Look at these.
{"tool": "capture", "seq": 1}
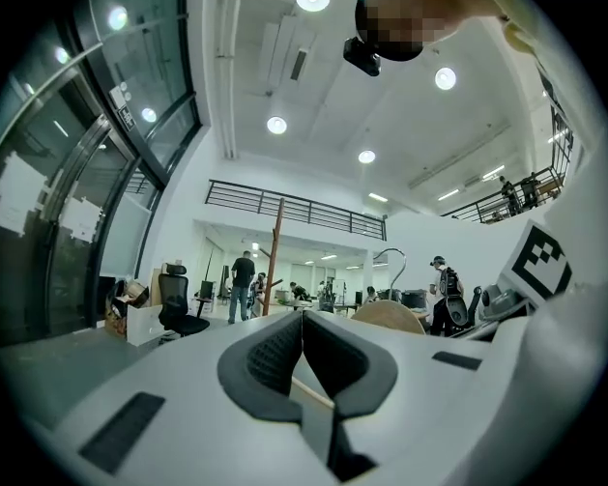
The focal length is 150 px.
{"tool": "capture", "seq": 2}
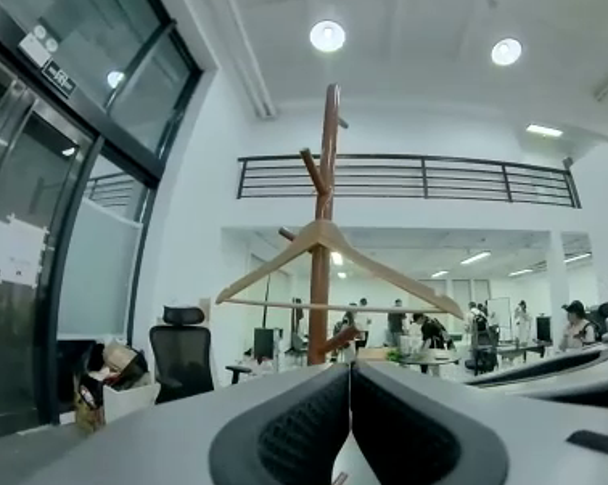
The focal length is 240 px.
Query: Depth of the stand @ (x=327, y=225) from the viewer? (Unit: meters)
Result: 0.43 m
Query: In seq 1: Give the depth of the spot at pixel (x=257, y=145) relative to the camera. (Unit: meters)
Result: 4.34 m
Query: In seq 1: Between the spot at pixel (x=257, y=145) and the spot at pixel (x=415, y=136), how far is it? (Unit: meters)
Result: 5.36 m
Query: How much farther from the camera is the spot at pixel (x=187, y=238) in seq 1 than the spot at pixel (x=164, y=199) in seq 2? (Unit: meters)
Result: 0.54 m
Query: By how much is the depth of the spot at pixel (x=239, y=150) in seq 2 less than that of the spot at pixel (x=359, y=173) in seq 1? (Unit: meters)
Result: 1.14 m
